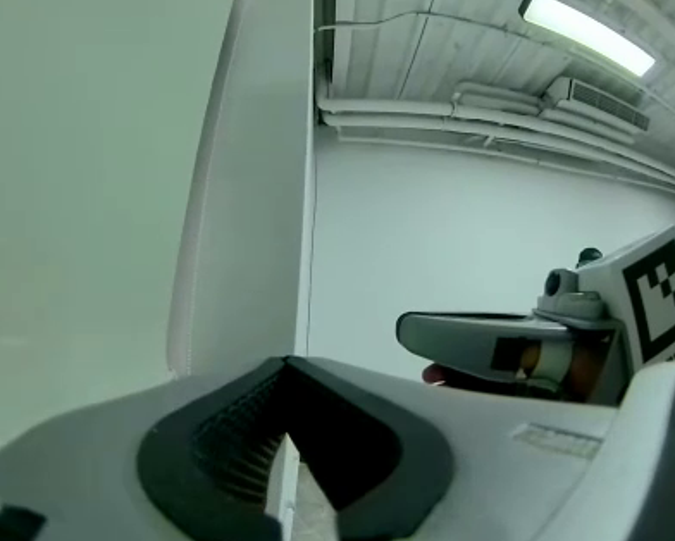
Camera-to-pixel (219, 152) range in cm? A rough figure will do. 37 cm
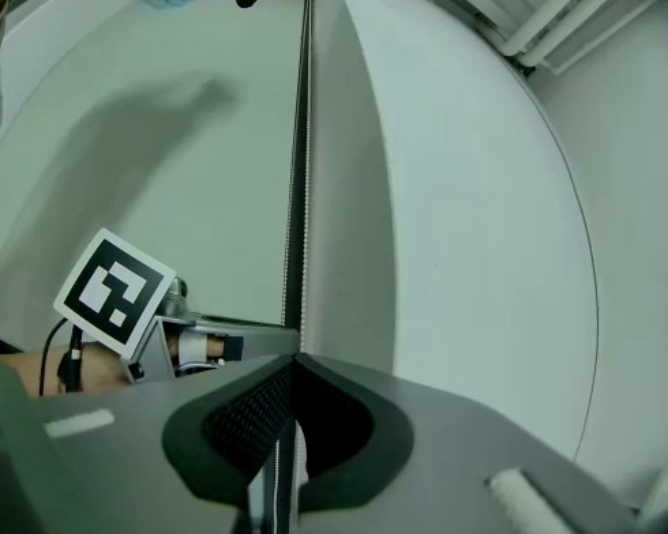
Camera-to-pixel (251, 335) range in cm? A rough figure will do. 15 cm
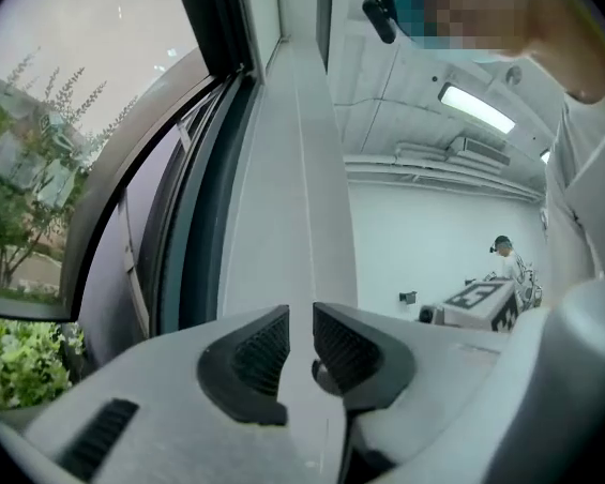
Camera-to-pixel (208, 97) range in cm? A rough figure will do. 29 cm
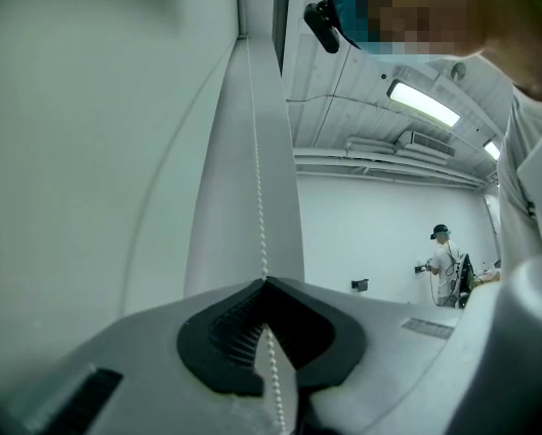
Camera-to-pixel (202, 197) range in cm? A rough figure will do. 26 cm
